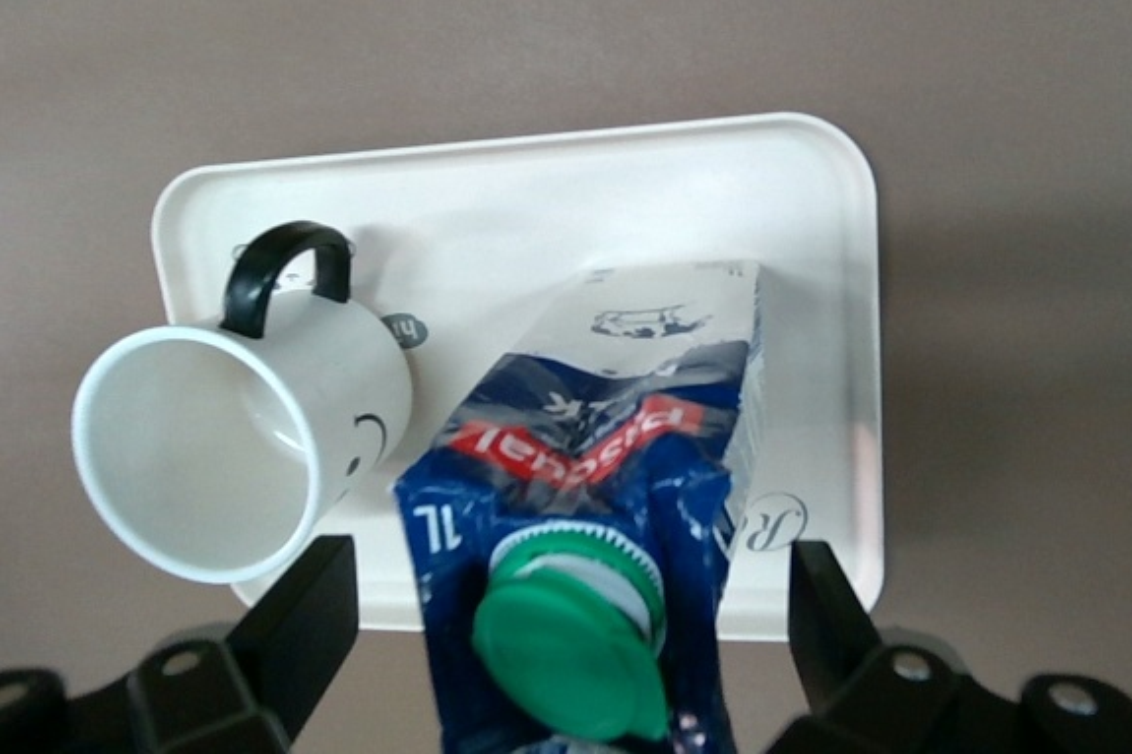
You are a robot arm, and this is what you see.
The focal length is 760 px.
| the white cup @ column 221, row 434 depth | 31.9cm. |
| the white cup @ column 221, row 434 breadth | 8.0cm. |
